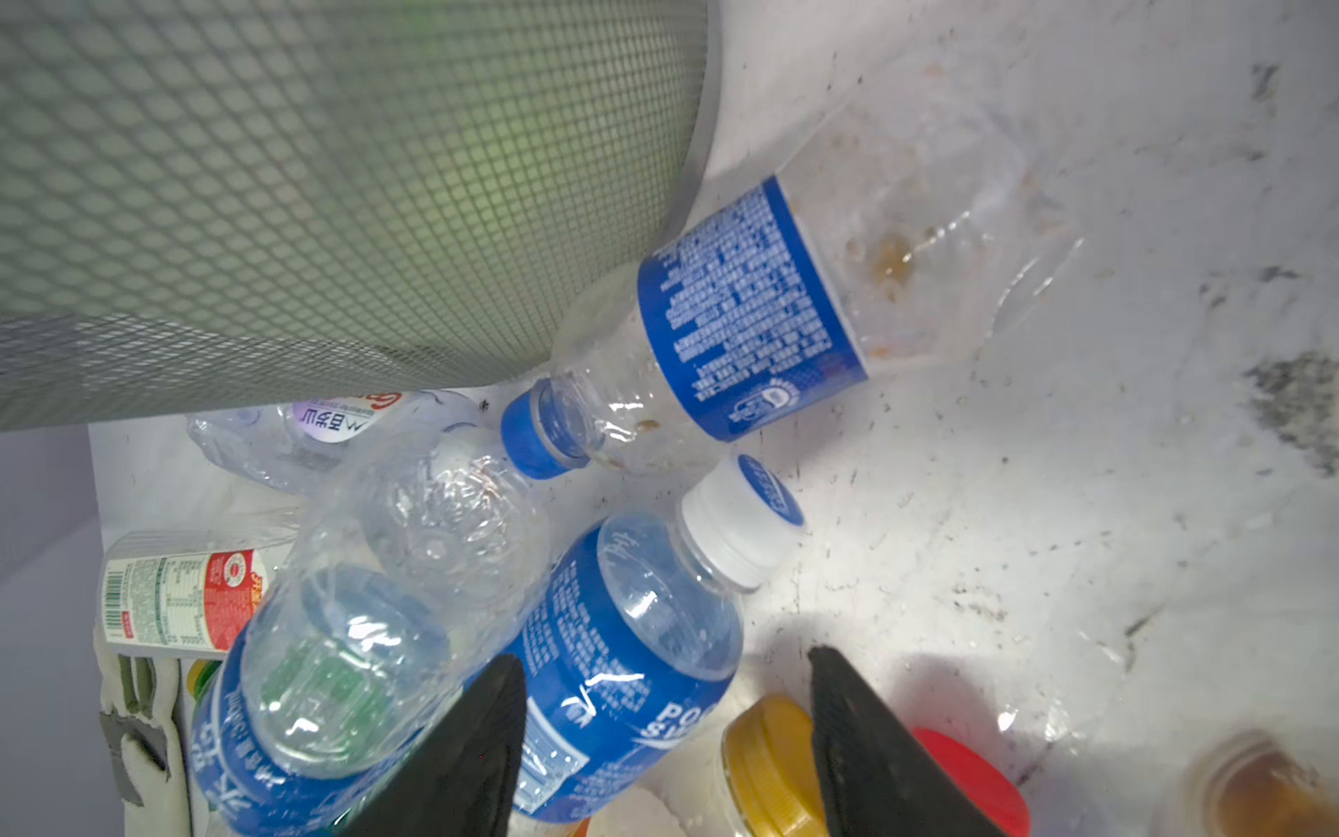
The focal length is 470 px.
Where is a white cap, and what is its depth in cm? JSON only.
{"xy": [741, 513], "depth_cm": 12.3}
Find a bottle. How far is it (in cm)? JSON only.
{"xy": [630, 643], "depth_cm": 12.2}
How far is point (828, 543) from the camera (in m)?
0.157
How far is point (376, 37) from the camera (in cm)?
6.9
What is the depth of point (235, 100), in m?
0.062
